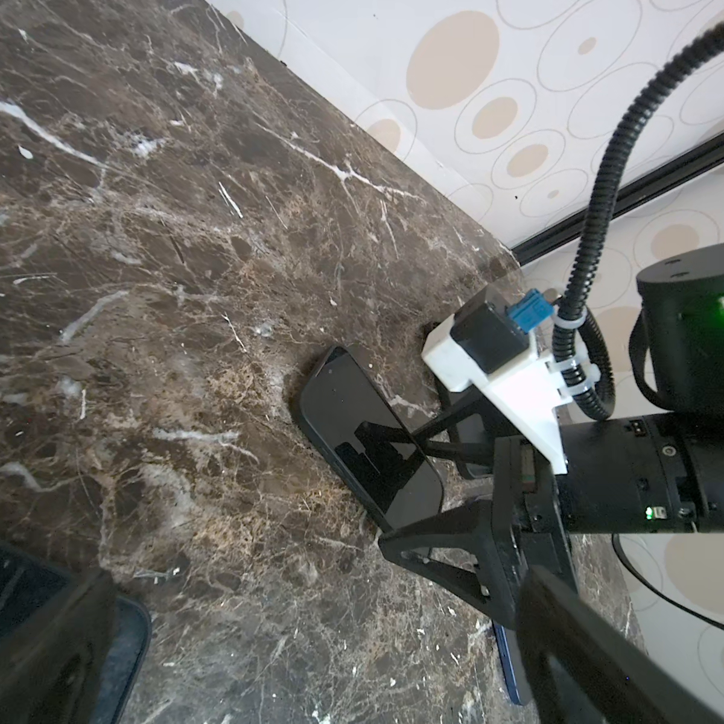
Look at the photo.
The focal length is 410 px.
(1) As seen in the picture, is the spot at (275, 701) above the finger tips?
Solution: No.
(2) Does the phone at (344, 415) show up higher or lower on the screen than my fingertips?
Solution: In the image, the phone at (344, 415) appears higher than the fingertips.
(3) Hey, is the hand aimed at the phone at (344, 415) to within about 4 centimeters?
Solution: No.
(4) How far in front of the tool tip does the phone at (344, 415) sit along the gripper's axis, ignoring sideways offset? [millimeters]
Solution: Looking down the gripper's axis, the fingertips are behind the phone at (344, 415) by 173 millimeters.
